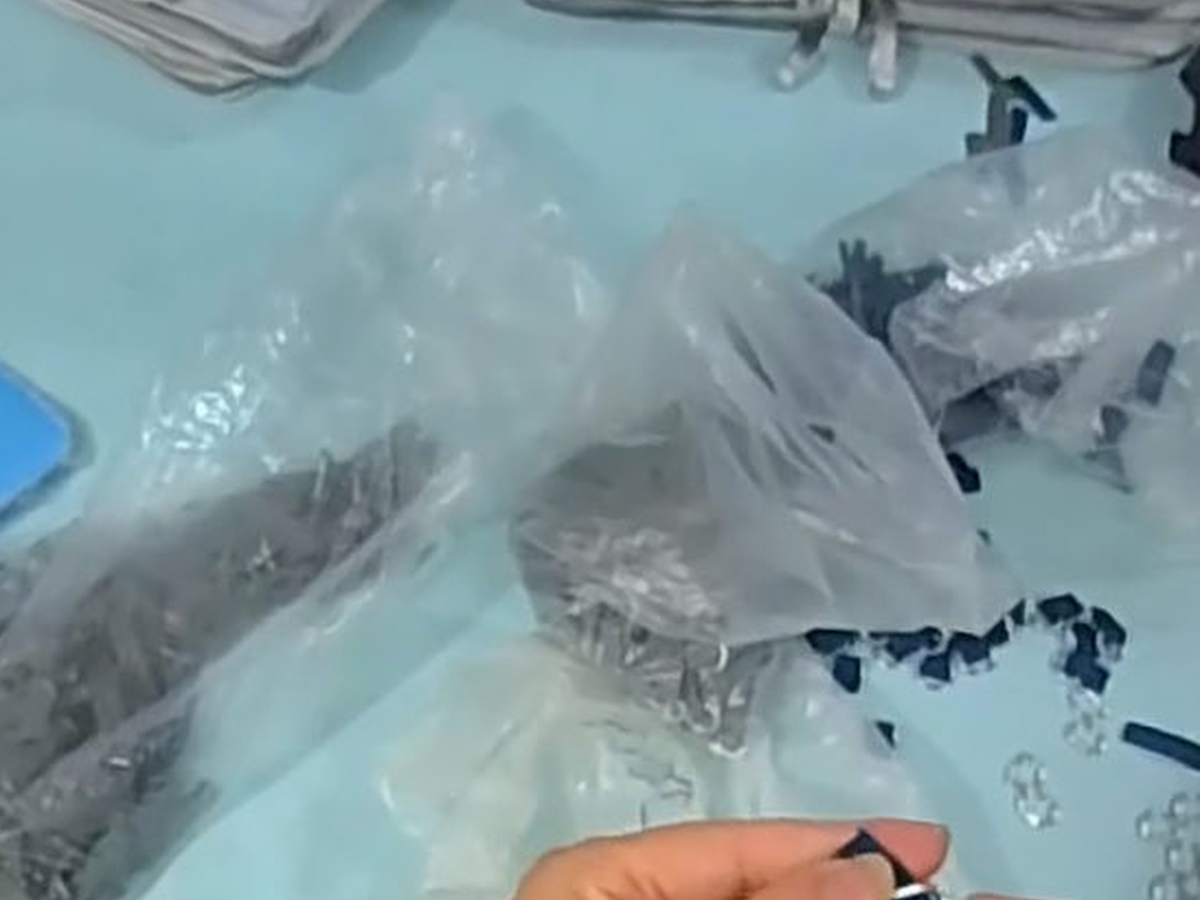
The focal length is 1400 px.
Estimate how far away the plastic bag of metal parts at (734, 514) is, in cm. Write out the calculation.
Opposite edges: (592, 353), (1005, 614)
Actual size ≈ 22.7 cm
Size in the image = sqrt((1005 - 592)^2 + (614 - 353)^2) = 489 px
Distance = focal length * actual size / size in the image = 1400 * 22.7 / 489 = 65.0 cm
